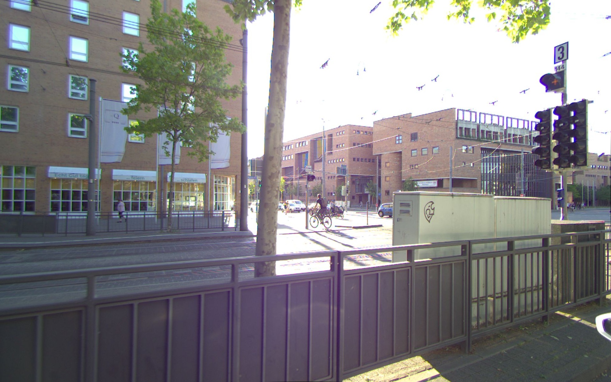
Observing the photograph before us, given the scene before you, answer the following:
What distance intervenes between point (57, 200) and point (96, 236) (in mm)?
16044

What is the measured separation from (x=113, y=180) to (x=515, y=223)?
2760cm

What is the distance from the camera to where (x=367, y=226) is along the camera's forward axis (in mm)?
17837

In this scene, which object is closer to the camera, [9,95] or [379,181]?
[9,95]

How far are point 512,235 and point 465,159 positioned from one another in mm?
69398

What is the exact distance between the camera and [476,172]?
6663cm

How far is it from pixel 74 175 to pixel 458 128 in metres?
66.7

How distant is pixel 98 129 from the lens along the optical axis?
20.2 meters

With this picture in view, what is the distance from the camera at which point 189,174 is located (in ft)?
88.2

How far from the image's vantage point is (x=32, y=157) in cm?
2211

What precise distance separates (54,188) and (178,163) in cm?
1131

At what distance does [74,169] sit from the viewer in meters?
23.0

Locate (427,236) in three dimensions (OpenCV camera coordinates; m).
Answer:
(1.15, 0.39, 3.01)

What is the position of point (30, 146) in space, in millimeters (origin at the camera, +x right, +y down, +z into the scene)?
(-19561, -3143, 22051)

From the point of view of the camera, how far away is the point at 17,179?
22000mm

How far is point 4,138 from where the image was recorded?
21.4m

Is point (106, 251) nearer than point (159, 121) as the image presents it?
Yes

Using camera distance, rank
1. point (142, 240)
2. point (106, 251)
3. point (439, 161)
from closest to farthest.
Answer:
1. point (106, 251)
2. point (142, 240)
3. point (439, 161)

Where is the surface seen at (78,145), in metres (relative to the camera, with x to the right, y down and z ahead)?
(-17.15, -3.48, 23.40)

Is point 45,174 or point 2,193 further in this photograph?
point 2,193

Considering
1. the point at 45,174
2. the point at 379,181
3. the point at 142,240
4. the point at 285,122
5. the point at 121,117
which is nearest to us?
the point at 285,122

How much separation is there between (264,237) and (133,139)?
60.2 feet

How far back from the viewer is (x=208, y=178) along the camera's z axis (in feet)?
92.0
